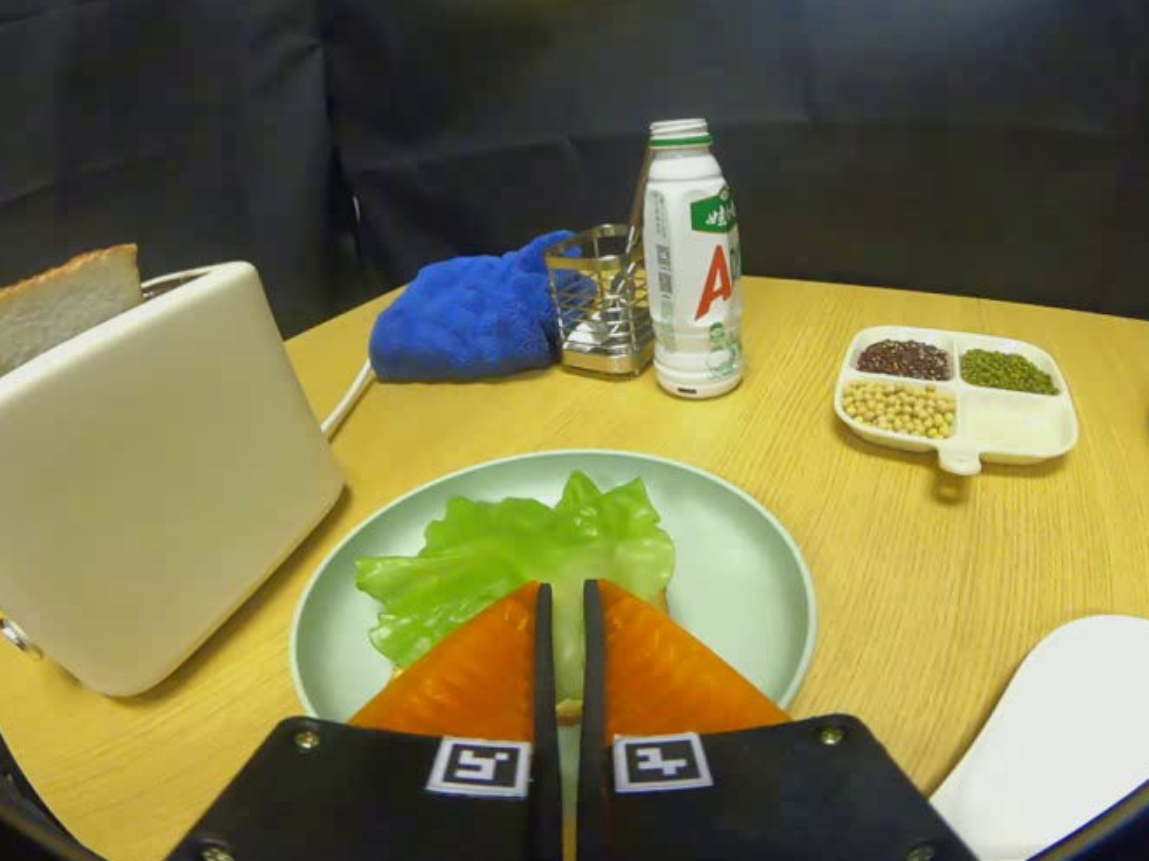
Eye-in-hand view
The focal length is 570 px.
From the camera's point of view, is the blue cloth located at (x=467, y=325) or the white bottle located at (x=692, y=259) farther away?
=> The farther one is the blue cloth.
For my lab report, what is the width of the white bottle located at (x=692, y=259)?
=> Maybe 5.9 cm.
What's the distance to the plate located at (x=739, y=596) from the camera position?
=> 21.1 cm or so.
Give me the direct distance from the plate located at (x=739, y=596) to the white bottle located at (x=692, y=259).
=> Looks like 22.4 cm.
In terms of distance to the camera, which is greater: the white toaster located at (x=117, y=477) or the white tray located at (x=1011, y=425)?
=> That's the white tray.
